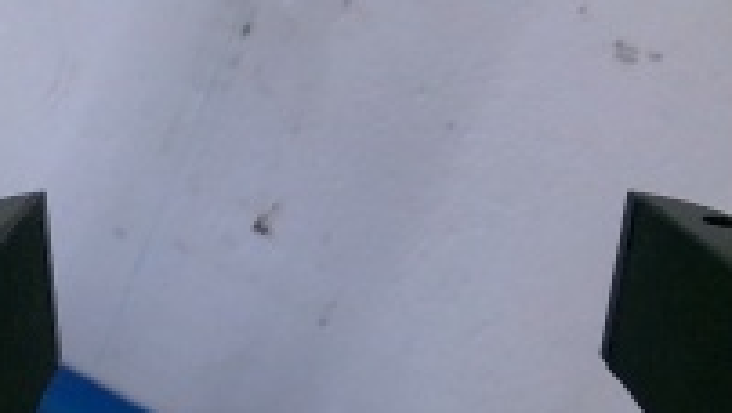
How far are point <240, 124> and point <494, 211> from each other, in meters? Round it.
I'd say 0.10 meters.
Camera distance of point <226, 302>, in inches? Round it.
It's roughly 12 inches from the lens.
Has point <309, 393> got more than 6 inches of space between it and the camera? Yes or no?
yes
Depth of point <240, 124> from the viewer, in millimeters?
Depth: 302 millimeters.
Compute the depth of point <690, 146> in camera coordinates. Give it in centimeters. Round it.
I'd estimate 29 centimeters.
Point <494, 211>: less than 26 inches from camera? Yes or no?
yes
